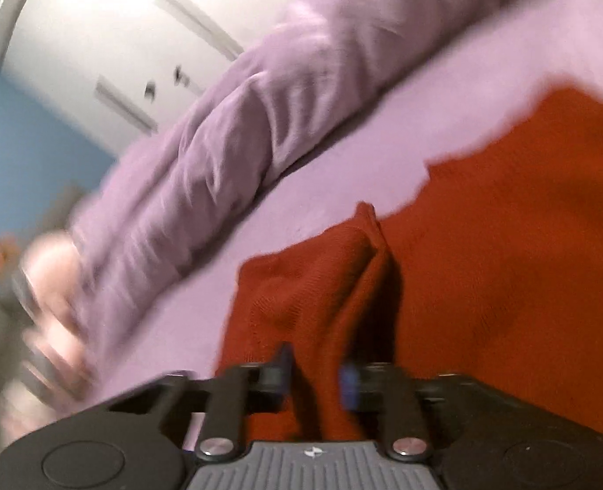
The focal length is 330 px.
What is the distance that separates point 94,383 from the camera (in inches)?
25.56

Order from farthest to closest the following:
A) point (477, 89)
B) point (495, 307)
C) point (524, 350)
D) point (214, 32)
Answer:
1. point (214, 32)
2. point (477, 89)
3. point (495, 307)
4. point (524, 350)

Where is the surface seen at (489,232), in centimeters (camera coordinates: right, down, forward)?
(9.5, -0.8, 14.8)

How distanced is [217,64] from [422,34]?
1867 millimetres

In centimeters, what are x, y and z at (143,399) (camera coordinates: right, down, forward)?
(-4.2, 3.9, 7.2)

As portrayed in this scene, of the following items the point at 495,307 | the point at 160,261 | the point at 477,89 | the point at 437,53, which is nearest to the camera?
the point at 495,307

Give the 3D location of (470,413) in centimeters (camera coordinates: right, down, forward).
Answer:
(3.8, 3.7, 6.1)

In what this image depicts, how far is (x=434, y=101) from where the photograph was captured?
0.29 meters

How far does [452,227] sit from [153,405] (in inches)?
6.28

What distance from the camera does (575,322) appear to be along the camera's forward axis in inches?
3.75

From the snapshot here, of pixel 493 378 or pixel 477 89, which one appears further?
pixel 477 89

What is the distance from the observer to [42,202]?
5.514ft

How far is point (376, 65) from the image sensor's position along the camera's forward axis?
1.137 ft

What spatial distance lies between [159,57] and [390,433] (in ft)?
7.56

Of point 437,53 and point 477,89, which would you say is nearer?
point 477,89

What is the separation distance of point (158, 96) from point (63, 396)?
1.97 m

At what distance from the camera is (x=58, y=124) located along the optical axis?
1.92 m

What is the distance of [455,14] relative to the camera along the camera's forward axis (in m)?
0.30

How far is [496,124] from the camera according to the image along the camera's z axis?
207mm

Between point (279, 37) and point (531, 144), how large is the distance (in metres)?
0.38

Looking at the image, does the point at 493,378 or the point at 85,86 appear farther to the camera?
the point at 85,86

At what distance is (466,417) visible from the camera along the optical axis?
0.194 feet

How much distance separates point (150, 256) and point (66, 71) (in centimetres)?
227.3
